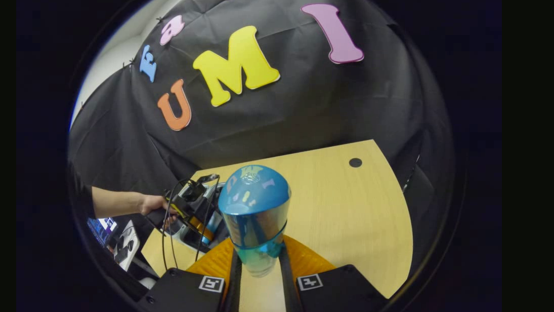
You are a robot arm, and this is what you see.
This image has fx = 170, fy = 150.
Question: In this picture, how far from the camera is the tabletop near (350, 216) in cm? Answer in a sentence.
Answer: The camera's distance to the tabletop near (350, 216) comes out to 35.0 centimetres.

Question: What's the range from the camera to the spot at (190, 113) in cm? Answer in a sentence.
Answer: The camera is separated from the spot at (190, 113) by 70.7 centimetres.

Question: Is the bottle near (254, 216) in front of the spot at (291, 47), as seen from the camera? Yes or no?
Answer: Yes.

Question: Estimate the camera's range to the spot at (232, 197). (in cm) Answer in a sentence.
Answer: Seen from the camera, the spot at (232, 197) lies at a depth of 7.3 centimetres.

